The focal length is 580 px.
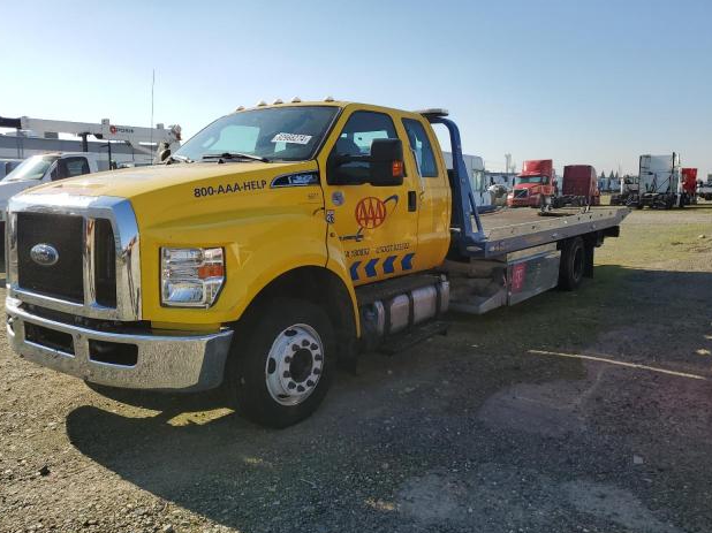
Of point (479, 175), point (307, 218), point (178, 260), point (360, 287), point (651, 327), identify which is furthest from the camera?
point (479, 175)

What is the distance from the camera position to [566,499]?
312 centimetres

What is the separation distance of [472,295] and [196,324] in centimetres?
382

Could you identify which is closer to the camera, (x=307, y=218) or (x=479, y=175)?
(x=307, y=218)

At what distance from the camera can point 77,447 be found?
3.72m

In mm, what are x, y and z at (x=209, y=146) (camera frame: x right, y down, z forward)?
(-1257, -1025, 4939)

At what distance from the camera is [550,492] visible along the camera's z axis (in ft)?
10.5

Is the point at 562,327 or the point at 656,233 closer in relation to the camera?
the point at 562,327

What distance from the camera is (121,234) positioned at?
10.5 ft

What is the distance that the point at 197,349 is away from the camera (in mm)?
3322

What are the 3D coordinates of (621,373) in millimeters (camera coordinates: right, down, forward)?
(2381, 961, 5167)

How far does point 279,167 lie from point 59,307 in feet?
5.48

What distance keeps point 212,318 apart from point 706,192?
54674 mm

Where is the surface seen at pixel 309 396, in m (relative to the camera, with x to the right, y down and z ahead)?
(-0.33, 0.92, 4.07)

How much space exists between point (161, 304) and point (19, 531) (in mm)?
1302

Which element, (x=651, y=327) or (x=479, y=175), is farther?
(x=479, y=175)

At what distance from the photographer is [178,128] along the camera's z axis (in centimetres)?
1635

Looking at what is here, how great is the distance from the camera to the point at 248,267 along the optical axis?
3516mm

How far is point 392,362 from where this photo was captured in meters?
5.52

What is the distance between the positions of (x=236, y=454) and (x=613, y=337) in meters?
4.53

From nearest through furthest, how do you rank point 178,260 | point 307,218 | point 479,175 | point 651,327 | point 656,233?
point 178,260
point 307,218
point 651,327
point 656,233
point 479,175

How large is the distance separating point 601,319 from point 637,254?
7480 millimetres

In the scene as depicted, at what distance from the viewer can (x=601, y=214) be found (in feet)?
32.4
